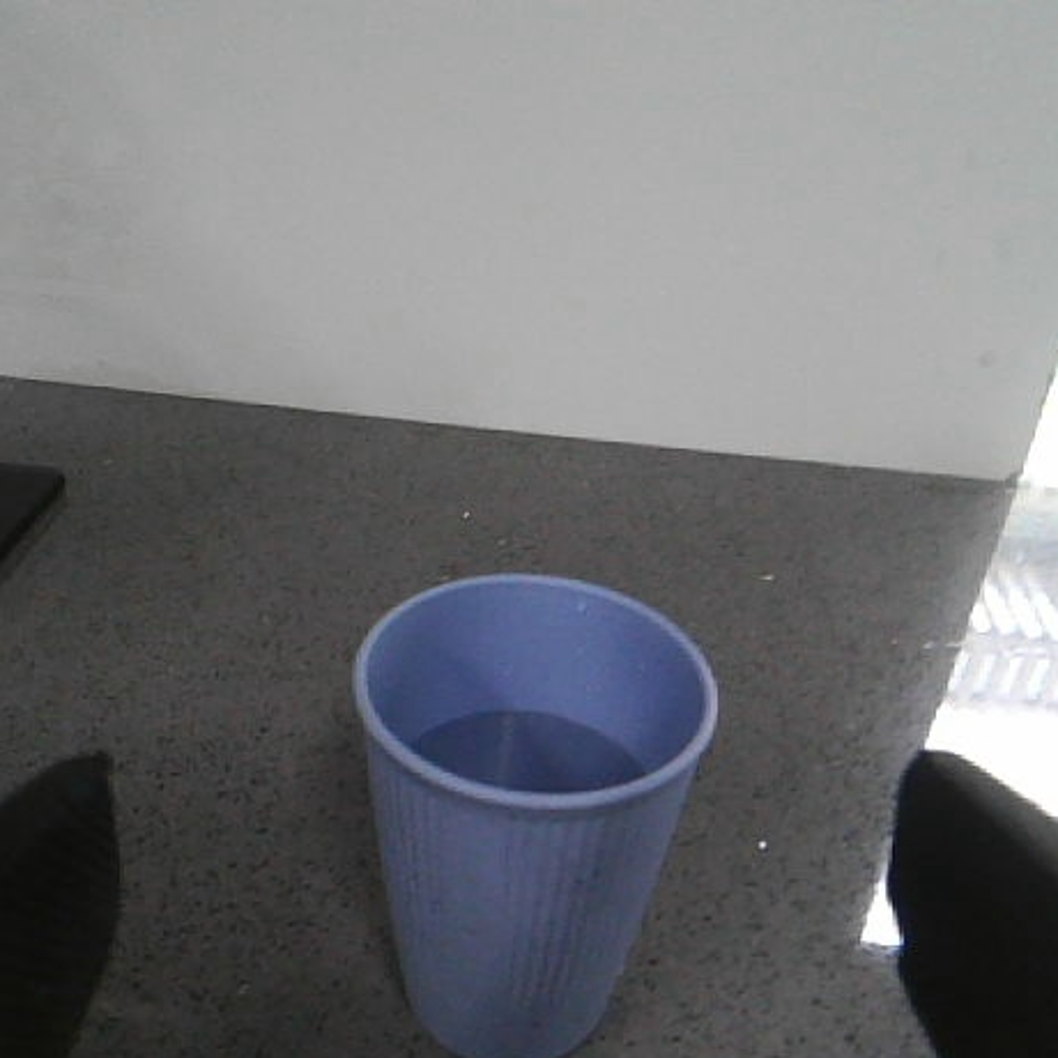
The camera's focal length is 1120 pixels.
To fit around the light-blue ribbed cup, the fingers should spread 7.2 centimeters.
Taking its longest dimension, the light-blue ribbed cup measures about 11.9 centimeters.
